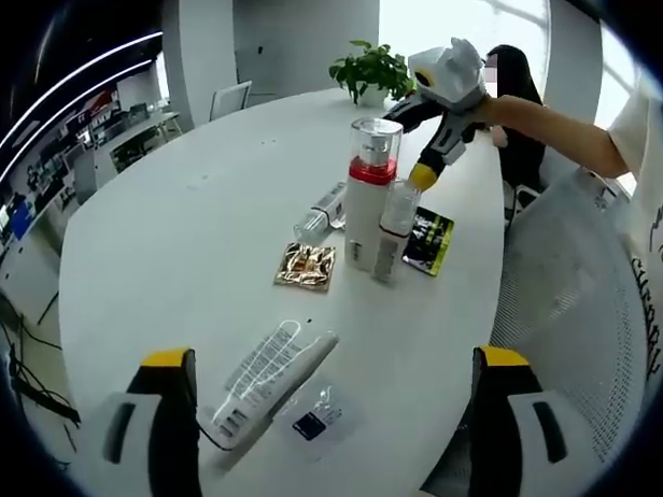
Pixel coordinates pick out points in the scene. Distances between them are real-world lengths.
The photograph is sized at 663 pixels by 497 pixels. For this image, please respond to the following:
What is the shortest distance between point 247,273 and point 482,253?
330 millimetres

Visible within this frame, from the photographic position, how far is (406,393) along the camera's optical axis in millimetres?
171

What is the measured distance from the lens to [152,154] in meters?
0.655

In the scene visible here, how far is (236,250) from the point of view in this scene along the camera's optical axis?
295mm

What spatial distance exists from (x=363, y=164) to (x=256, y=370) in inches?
7.87

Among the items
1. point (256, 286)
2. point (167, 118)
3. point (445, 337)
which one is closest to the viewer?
point (445, 337)

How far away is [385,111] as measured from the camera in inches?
33.05

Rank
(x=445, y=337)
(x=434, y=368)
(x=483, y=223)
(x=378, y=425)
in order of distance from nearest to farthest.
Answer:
(x=378, y=425) → (x=434, y=368) → (x=445, y=337) → (x=483, y=223)

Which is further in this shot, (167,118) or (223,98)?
(167,118)

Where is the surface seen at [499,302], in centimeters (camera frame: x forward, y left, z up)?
(24.0, -22.7, -7.3)

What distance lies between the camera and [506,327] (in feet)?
0.662

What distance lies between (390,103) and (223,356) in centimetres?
122.0

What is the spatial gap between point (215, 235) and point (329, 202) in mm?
180

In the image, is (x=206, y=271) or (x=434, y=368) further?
(x=206, y=271)

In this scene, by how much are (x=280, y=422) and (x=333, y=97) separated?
134.4cm

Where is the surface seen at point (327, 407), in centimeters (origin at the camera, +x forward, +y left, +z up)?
(16.5, 0.4, -13.9)

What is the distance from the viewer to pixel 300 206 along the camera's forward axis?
0.358 m

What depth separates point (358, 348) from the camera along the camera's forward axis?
0.206 metres

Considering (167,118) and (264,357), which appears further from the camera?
(167,118)

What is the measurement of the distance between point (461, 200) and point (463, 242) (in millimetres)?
120

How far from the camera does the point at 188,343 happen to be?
0.201 m

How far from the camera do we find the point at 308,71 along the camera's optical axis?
2.222 meters

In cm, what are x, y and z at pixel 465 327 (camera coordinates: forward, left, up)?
(21.2, -14.9, -8.8)
